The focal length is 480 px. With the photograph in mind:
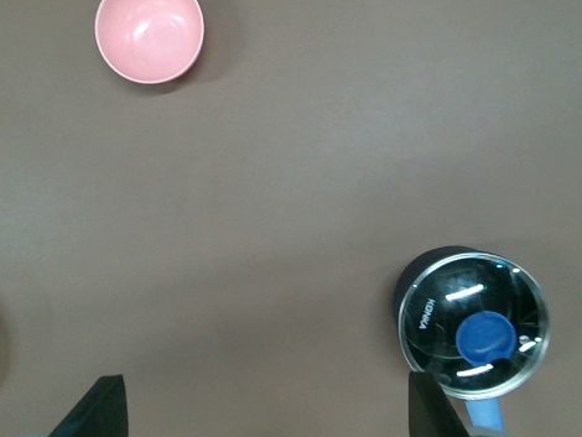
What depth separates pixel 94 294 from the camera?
26.42 inches

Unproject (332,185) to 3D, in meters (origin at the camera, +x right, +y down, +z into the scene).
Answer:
(0.055, -0.044, 0.631)

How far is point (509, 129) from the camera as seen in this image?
0.609 m

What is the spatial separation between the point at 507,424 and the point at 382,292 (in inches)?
9.51

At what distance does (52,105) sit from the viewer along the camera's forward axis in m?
0.655

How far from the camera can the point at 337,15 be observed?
0.614 meters

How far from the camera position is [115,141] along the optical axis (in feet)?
2.139

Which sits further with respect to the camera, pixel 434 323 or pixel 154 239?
pixel 154 239

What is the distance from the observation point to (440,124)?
2.023 feet

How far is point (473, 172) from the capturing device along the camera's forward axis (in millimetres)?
617

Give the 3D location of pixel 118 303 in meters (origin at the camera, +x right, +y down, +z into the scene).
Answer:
(-0.239, 0.118, 0.669)

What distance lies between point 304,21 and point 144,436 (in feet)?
1.993

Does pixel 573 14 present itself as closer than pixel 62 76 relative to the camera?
Yes

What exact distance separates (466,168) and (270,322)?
1.082 feet

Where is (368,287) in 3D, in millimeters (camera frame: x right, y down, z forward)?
(103, 92, 639)

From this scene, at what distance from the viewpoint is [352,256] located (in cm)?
63.6

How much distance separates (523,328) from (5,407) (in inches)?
27.67

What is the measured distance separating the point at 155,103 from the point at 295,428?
482 millimetres

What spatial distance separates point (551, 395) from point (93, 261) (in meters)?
0.645

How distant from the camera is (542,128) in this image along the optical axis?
60.5 centimetres
